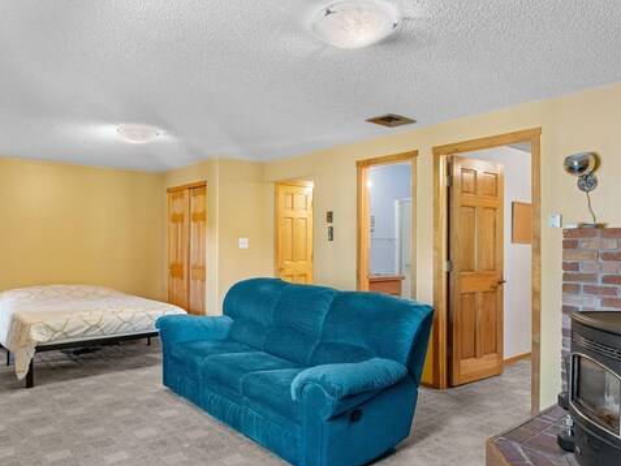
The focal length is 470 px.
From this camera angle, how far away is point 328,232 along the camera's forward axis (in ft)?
17.2

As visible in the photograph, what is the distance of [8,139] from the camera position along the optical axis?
474 cm

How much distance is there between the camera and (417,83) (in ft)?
10.3

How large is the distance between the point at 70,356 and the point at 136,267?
1859 mm

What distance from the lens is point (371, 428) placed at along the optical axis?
270 cm

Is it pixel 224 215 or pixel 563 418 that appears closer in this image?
pixel 563 418

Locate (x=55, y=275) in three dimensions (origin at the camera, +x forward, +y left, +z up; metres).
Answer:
(6.12, 3.39, -0.56)

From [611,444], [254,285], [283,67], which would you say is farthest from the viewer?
[254,285]

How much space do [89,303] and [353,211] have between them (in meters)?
3.11

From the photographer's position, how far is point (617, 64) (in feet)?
9.15

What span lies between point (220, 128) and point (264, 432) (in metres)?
2.68

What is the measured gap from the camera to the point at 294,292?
12.4 ft

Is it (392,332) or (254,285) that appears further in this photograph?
(254,285)

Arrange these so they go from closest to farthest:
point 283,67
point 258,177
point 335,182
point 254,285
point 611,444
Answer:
point 611,444 → point 283,67 → point 254,285 → point 335,182 → point 258,177

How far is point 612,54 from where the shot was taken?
264 centimetres

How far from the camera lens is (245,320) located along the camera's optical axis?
4.11 m

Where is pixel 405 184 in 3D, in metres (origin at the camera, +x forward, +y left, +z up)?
(7.03, -1.40, 0.72)

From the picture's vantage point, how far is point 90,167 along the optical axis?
21.0 ft

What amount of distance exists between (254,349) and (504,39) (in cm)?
275

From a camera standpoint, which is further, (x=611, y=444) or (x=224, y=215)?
(x=224, y=215)

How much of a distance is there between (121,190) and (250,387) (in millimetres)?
4704

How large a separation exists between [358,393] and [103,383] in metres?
2.76

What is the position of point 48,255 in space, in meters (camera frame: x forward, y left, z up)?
(6.07, 3.45, -0.30)
